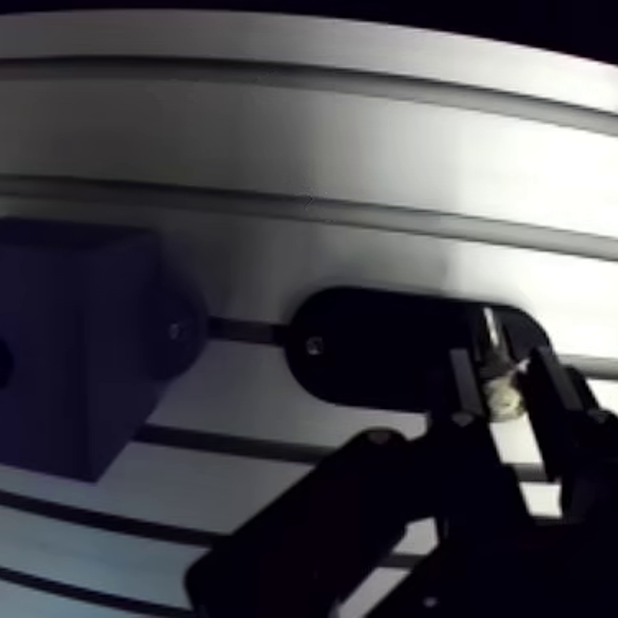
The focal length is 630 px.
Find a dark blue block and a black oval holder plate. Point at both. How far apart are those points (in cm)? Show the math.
Dark blue block: pixel (32, 290), depth ~ 16.6 cm
Black oval holder plate: pixel (370, 342), depth ~ 23.5 cm
Offset across the image ~ 10.1 cm
Depth offset = 23.5 - 16.6 = 6.9 cm
Distance = sqrt(offset across the image**2 + depth offset**2) = sqrt(10.1**2 + 6.9**2) = 12.2 cm
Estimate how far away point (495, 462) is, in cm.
11.6
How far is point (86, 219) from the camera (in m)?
0.232
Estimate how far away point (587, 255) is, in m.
0.247
